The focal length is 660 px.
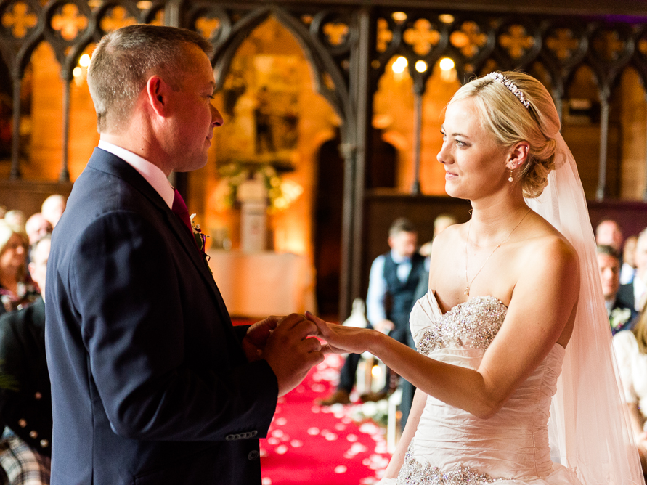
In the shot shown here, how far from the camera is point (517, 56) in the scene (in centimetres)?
736

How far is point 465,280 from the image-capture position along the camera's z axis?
202 cm

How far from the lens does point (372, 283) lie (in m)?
6.18

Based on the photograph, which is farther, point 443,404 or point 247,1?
point 247,1

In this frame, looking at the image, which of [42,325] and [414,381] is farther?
[42,325]

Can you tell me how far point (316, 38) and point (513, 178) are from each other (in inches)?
221

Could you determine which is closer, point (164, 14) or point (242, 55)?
point (164, 14)

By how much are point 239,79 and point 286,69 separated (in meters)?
0.96

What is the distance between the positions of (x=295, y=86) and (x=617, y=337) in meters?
10.3

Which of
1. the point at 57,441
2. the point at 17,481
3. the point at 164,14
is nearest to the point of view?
the point at 57,441

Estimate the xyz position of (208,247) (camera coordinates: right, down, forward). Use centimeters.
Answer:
(-196, 8, 1135)

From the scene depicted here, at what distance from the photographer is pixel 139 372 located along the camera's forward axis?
1252 millimetres

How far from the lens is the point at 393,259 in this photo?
6150 millimetres

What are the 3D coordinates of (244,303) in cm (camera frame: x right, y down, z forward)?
(-129, 99, 1083)

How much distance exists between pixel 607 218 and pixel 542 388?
241 inches

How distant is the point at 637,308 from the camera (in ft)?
16.3

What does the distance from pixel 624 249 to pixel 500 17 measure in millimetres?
2828

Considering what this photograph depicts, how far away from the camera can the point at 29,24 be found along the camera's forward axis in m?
7.43

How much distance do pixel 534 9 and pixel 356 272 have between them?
11.4 ft

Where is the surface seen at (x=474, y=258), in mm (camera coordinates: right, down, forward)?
(459, 48, 2011)

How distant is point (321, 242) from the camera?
1336 centimetres

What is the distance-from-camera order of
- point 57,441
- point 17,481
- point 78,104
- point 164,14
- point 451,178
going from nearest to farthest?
point 57,441
point 451,178
point 17,481
point 164,14
point 78,104

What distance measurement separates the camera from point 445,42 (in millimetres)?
7172
